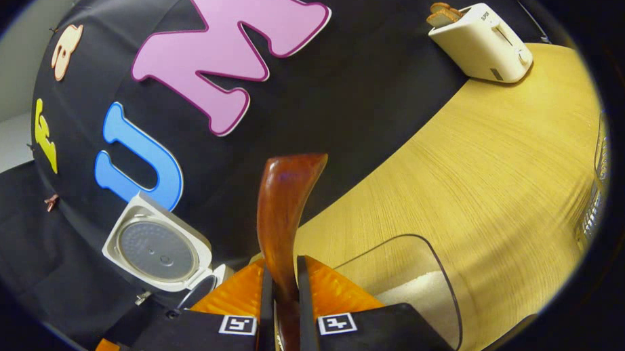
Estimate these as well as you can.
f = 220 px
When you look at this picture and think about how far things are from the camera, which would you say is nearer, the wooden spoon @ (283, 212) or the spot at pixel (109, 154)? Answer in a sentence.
The wooden spoon @ (283, 212) is closer to the camera.
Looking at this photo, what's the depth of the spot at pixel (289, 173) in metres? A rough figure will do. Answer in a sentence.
That's 0.09 m.
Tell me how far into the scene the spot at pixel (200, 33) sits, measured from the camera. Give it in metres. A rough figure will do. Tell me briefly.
Maybe 0.29 m.
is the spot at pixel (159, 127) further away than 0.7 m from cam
no
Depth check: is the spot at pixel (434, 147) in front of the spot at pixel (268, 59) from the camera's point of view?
no
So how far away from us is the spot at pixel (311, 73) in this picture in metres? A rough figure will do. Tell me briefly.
About 0.38 m.
